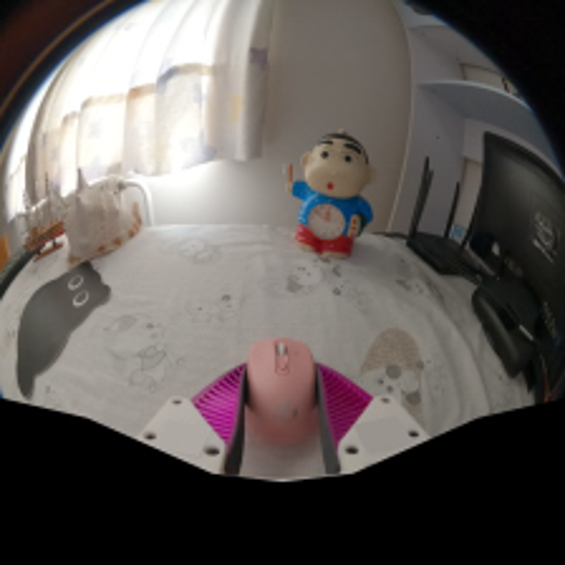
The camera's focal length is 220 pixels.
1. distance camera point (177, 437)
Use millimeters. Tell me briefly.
Maybe 63 millimetres.
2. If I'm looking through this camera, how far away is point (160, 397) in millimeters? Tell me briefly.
Roughly 164 millimetres from the viewpoint.
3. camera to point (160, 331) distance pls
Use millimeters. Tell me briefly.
Roughly 226 millimetres.
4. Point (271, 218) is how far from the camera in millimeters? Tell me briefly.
Estimated at 725 millimetres.
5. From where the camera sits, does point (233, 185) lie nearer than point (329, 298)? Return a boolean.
false
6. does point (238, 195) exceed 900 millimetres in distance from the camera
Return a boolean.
false
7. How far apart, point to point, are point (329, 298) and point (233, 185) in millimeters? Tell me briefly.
530 millimetres
